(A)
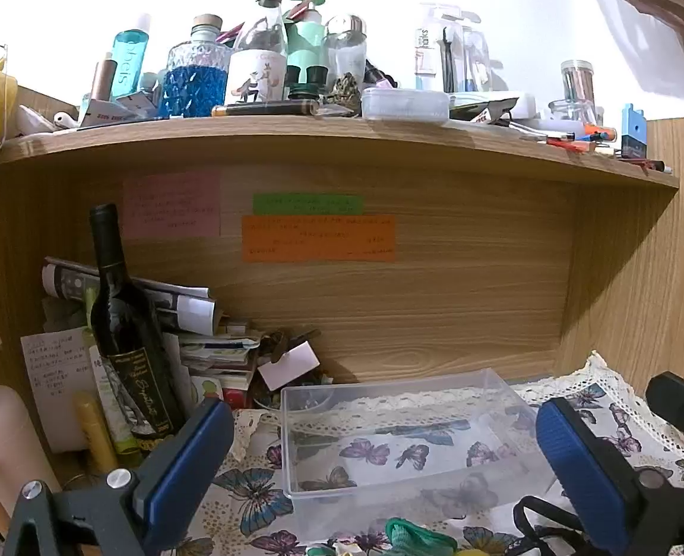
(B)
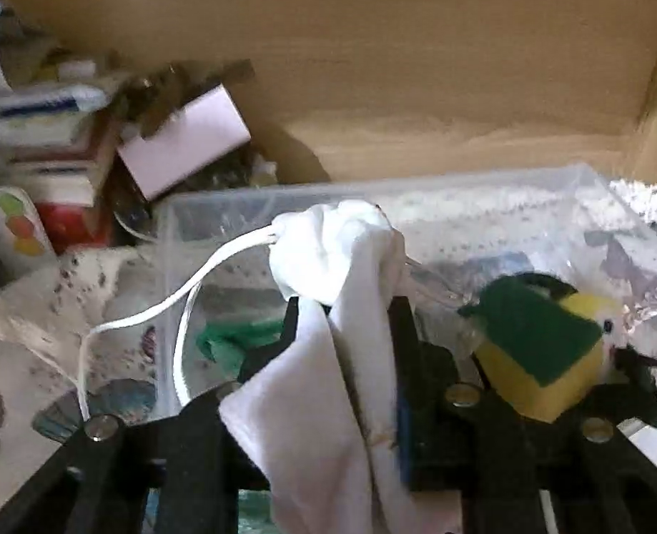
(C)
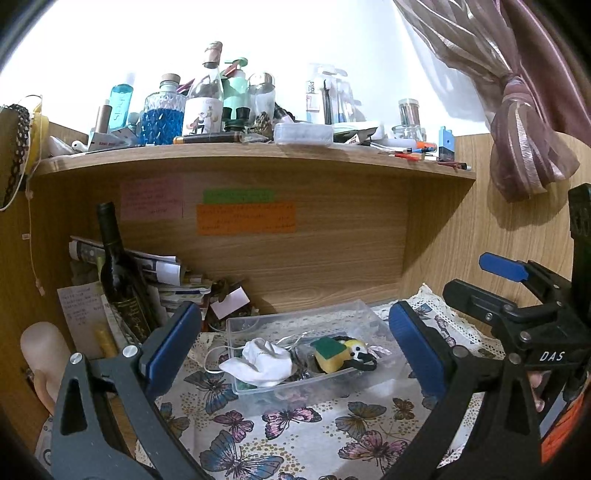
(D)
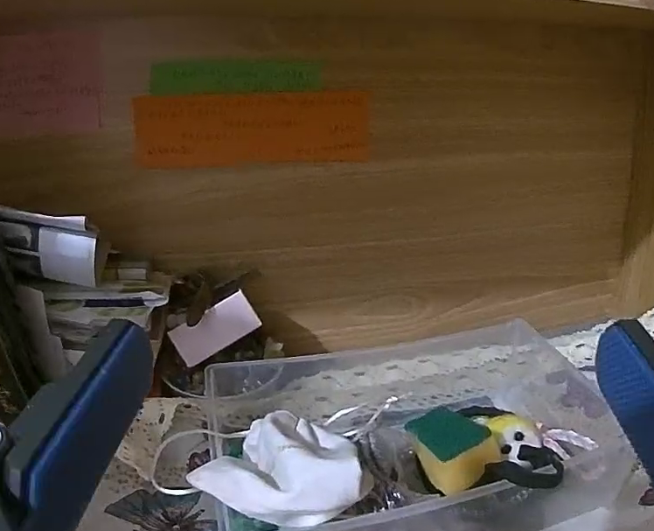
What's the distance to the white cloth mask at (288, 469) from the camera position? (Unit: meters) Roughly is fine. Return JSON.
{"estimate_m": 0.26}
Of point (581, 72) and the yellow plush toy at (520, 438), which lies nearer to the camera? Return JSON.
{"estimate": "yellow plush toy at (520, 438)"}
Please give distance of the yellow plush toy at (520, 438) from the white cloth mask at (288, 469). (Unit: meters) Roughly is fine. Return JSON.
{"estimate_m": 0.16}
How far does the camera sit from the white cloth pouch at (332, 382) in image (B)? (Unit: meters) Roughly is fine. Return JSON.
{"estimate_m": 0.09}
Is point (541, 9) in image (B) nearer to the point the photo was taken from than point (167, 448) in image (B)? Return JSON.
{"estimate": false}
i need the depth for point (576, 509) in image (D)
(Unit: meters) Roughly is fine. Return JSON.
{"estimate_m": 0.31}
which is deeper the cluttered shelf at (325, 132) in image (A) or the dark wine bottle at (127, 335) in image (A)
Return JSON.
{"estimate": "dark wine bottle"}
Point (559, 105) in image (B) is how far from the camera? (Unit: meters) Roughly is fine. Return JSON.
{"estimate_m": 0.36}
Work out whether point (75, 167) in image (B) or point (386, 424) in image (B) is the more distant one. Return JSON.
{"estimate": "point (75, 167) in image (B)"}
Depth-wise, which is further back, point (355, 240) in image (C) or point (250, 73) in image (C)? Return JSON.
{"estimate": "point (355, 240) in image (C)"}
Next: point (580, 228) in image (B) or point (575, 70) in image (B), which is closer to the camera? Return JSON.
{"estimate": "point (580, 228) in image (B)"}
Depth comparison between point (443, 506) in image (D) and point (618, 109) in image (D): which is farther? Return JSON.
{"estimate": "point (618, 109) in image (D)"}
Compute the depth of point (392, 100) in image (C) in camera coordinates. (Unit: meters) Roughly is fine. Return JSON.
{"estimate_m": 0.51}
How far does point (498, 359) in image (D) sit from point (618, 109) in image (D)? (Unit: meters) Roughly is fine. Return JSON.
{"estimate_m": 0.31}
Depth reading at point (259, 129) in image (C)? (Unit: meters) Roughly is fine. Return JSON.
{"estimate_m": 0.27}
